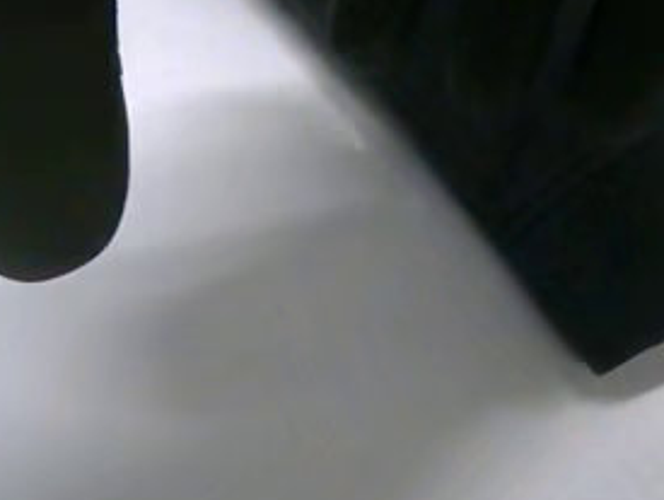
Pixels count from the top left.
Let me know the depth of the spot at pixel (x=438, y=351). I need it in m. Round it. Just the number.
0.20
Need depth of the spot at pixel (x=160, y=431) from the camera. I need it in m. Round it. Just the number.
0.17
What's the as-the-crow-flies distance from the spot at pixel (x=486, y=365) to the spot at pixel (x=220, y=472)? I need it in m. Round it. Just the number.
0.06
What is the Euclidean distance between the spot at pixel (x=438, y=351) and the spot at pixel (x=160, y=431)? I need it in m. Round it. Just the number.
0.06
